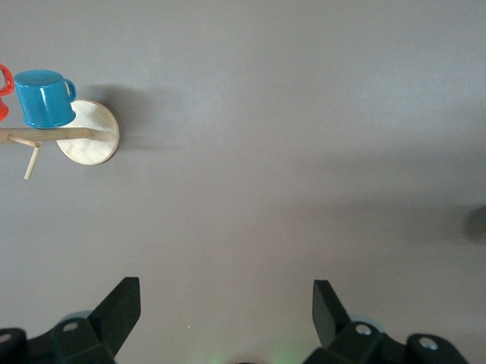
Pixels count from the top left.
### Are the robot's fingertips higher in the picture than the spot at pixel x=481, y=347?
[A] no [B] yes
[B]

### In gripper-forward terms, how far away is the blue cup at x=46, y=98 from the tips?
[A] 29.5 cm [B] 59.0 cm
[A]

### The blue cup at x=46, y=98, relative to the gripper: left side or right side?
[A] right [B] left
[B]

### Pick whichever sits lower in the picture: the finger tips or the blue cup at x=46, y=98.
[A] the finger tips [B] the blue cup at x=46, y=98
[A]

